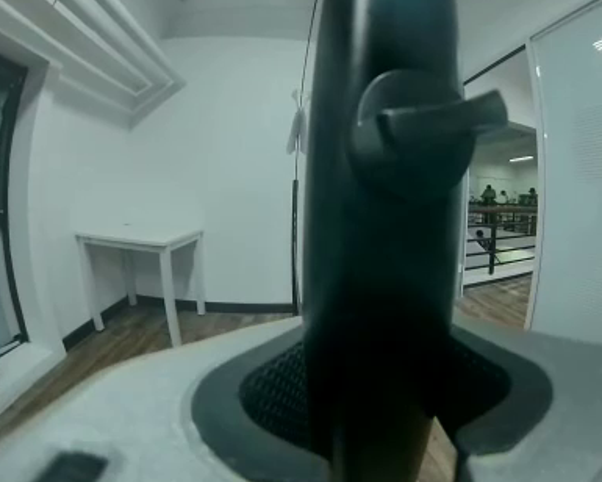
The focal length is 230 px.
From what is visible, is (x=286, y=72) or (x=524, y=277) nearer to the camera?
(x=286, y=72)

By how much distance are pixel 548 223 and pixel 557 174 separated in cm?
34.4

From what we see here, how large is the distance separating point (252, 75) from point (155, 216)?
1.516 m

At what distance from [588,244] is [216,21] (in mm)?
3631

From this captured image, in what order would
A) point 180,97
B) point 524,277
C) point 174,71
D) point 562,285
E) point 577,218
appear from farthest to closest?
point 524,277 > point 180,97 > point 174,71 > point 562,285 > point 577,218

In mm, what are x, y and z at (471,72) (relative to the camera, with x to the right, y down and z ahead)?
(1622, -1679, 1556)

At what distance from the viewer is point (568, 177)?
0.821 m

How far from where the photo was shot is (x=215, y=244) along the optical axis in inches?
84.35

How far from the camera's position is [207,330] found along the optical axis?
1.963 metres

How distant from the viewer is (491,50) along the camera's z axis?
4.098 ft

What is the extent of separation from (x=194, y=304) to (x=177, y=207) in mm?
878

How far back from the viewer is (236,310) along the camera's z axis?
2.241 m

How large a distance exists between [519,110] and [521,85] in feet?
1.315

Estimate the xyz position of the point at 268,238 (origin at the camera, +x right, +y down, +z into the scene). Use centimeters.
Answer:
(-28.5, -1.8, 211.9)

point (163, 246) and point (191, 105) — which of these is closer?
point (163, 246)

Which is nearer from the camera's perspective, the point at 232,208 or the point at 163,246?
the point at 163,246

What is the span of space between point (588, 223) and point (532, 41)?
1431mm

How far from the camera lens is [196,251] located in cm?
212.8

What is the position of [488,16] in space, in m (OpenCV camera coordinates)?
(1.656, -2.151, 1.136)

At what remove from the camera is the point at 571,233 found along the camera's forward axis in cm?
85.3

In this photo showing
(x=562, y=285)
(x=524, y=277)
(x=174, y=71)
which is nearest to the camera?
(x=562, y=285)

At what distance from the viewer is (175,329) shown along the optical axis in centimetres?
167.0

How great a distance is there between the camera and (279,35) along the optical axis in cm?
183.6
